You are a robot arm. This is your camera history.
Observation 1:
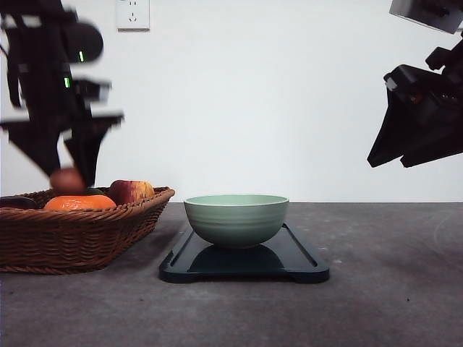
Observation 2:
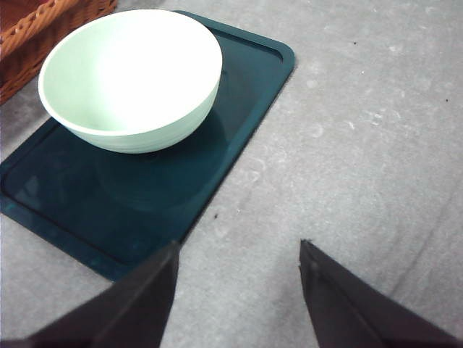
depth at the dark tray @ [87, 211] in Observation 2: 245 millimetres
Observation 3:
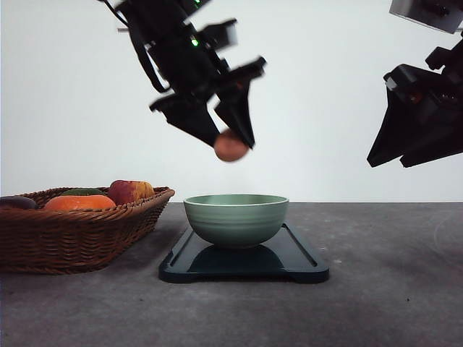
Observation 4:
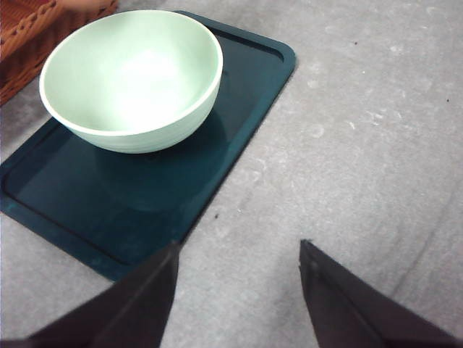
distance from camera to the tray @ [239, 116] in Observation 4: 290 millimetres
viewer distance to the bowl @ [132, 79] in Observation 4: 293 millimetres
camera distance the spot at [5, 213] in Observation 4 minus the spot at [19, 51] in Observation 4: -37 millimetres
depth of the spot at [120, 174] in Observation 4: 261 millimetres
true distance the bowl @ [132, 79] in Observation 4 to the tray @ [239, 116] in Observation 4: 101 millimetres
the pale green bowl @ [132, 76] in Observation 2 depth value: 293 millimetres
